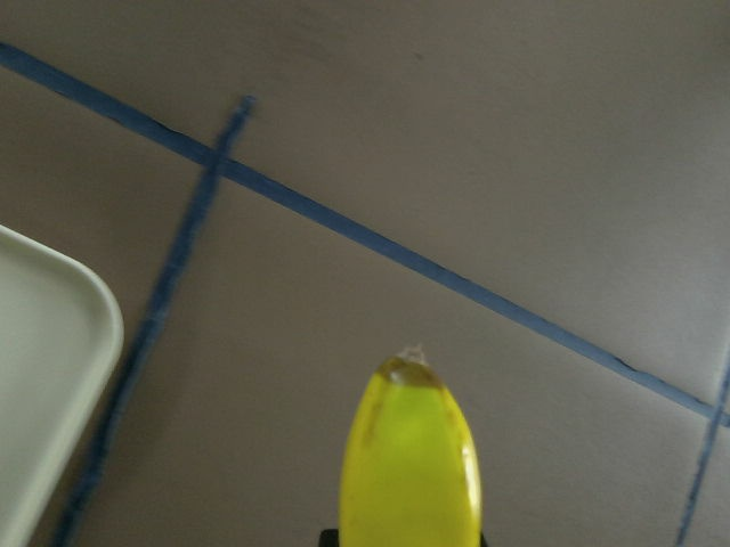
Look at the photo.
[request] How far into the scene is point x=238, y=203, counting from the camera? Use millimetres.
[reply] I'd estimate 263 millimetres.
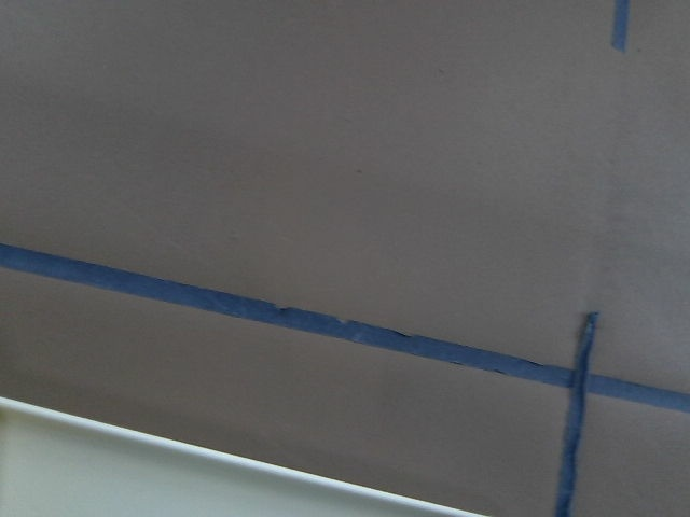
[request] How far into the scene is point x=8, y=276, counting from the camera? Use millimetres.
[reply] I'd estimate 217 millimetres.
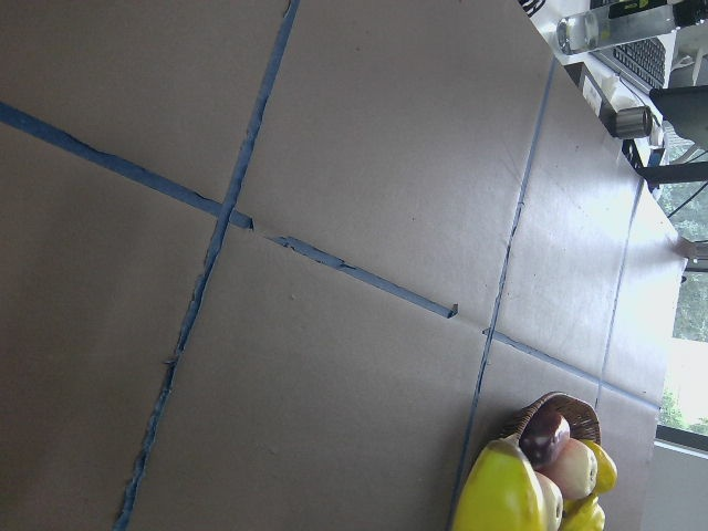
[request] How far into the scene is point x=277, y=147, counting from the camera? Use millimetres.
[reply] I'd estimate 398 millimetres.
